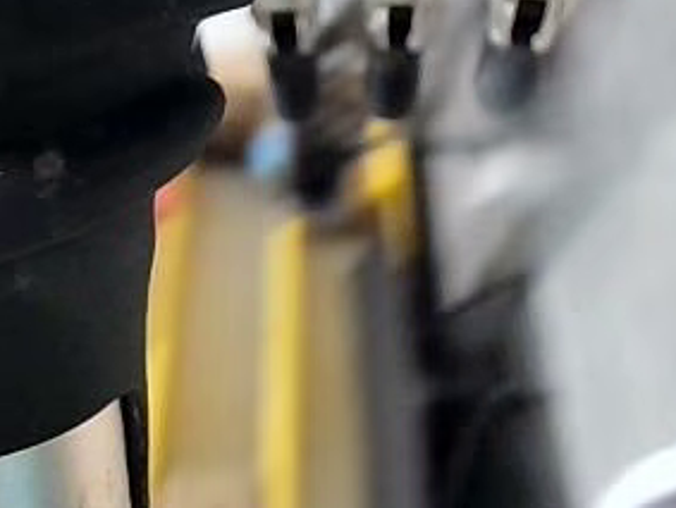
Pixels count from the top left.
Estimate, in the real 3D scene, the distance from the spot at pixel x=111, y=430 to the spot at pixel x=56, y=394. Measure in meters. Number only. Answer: 0.01
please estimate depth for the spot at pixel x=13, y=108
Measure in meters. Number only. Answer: 0.05
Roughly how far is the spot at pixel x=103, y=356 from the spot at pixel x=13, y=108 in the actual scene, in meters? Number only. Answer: 0.03
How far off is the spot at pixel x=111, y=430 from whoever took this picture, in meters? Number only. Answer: 0.07
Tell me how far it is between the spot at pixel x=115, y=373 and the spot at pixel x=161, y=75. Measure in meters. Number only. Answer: 0.03
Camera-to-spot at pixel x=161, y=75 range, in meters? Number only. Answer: 0.06
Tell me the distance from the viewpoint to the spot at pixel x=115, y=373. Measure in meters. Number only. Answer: 0.07
